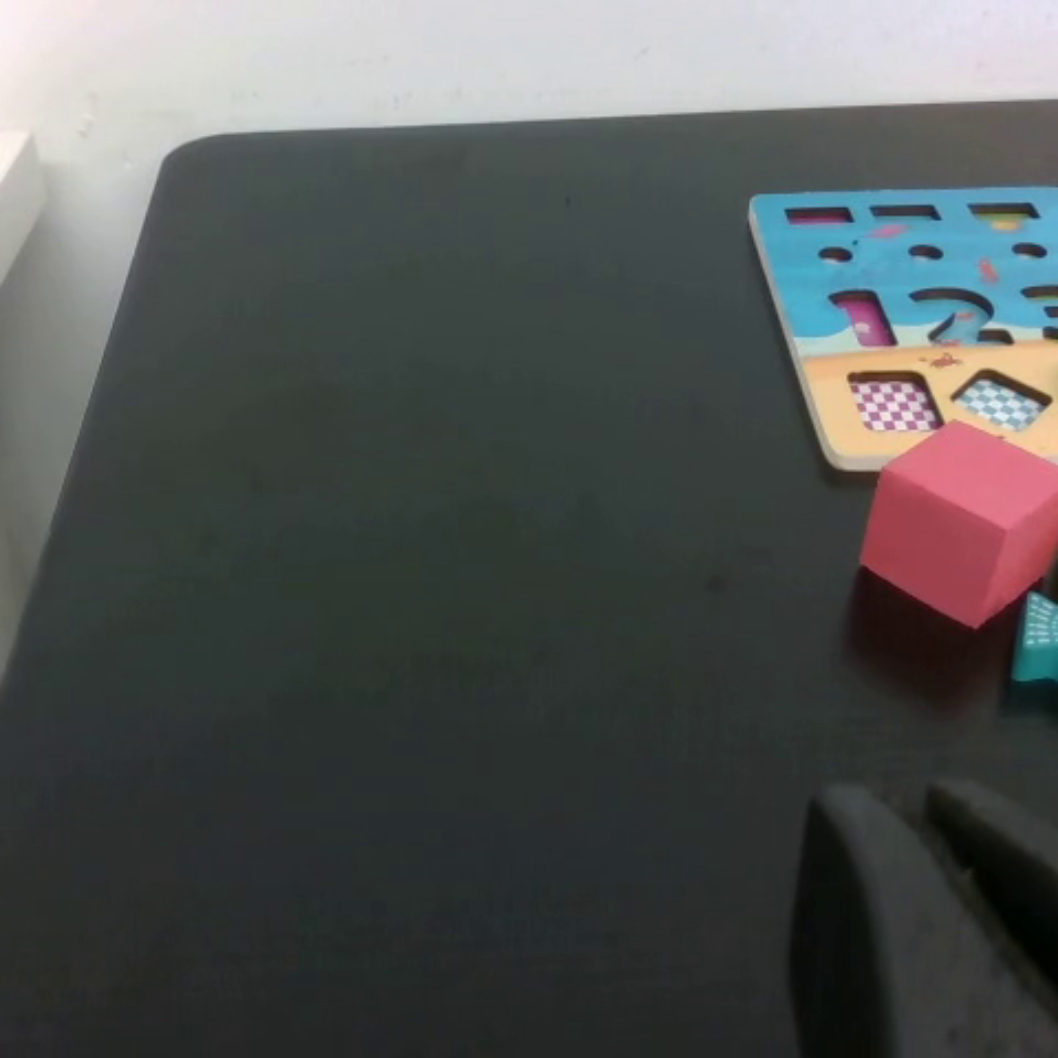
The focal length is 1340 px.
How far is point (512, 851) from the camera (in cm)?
31.7
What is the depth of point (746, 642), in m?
0.37
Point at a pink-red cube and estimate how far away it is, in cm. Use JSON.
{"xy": [968, 516], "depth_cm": 36.3}
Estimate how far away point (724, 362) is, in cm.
48.4
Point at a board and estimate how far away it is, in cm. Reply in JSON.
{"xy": [933, 307], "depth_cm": 49.8}
